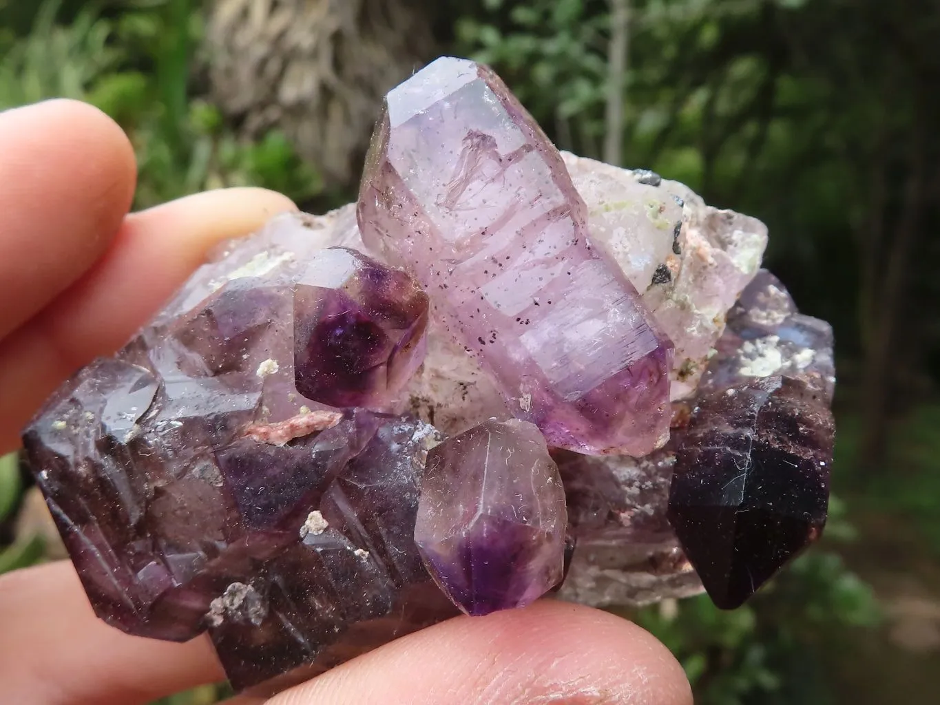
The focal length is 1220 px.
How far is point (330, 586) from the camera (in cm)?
12.7
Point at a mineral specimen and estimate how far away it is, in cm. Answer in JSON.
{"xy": [350, 409], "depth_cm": 12.8}
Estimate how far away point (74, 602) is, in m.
0.165
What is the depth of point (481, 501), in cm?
11.3
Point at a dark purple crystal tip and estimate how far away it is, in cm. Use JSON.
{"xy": [492, 517], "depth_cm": 11.2}
